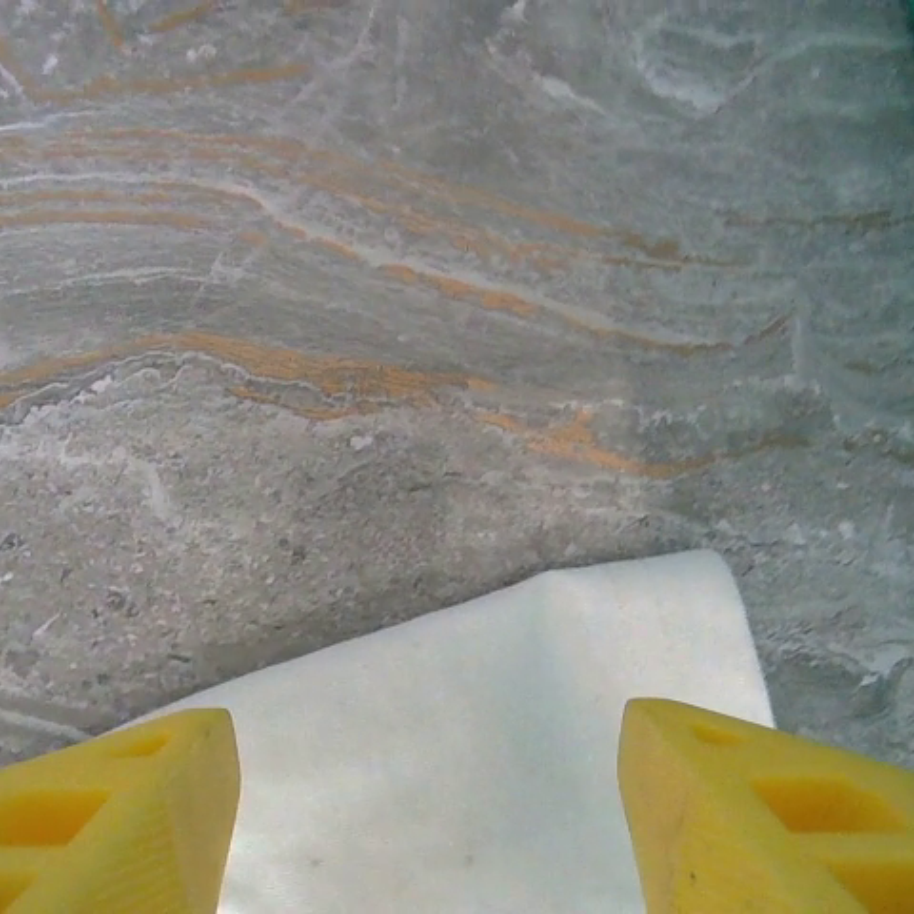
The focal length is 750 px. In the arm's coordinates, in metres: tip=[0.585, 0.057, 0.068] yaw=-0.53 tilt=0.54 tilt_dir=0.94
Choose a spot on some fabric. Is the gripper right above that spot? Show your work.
Fabric: pixel (429, 760)
Going straight down, the gripper lands at: (413, 675)
Error right in the image ≈ 0.003 m
Error up in the image ≈ -0.017 m
Image right, in the arm's axes = (cos(yaw), sin(yaw)) = (cos(-0.53), sin(-0.53)) = (0.863, -0.506)
Image up, in the arm's axes = (-sin(yaw), cos(yaw)) = (0.506, 0.863)
Move = error right * image right + error up * image up = 0.003 * (0.863, -0.506) + (-0.017) * (0.506, 0.863) = (-0.006, -0.016) m
Goal = tip + move = (0.585, 0.057) + (-0.006, -0.016) = (0.579, 0.041) m
Length of the move = sqrt((-0.006)^2 + (-0.016)^2) = 0.017 m
Lined up (within 0.02 m)? 0.017 < 0.02, so yes
